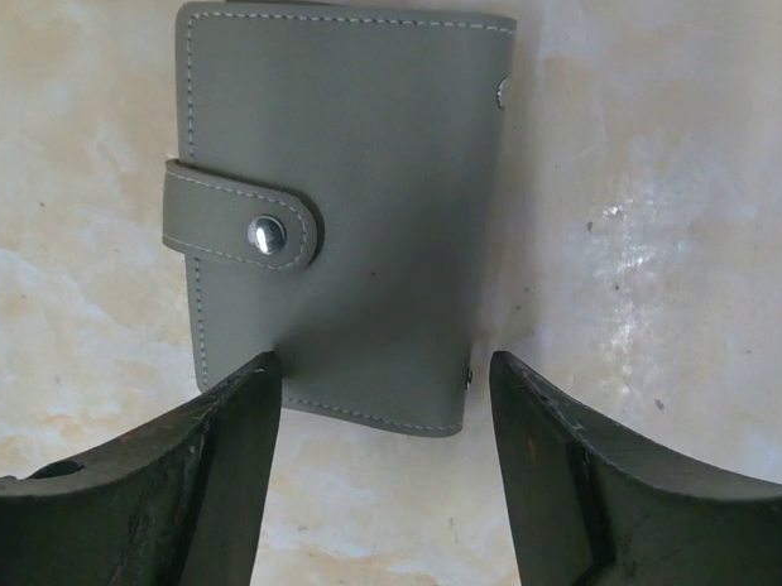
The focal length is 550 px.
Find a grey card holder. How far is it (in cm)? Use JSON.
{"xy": [331, 172], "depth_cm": 13.0}
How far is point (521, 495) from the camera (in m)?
0.11
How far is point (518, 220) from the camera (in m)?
0.14
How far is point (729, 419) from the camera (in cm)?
14.9
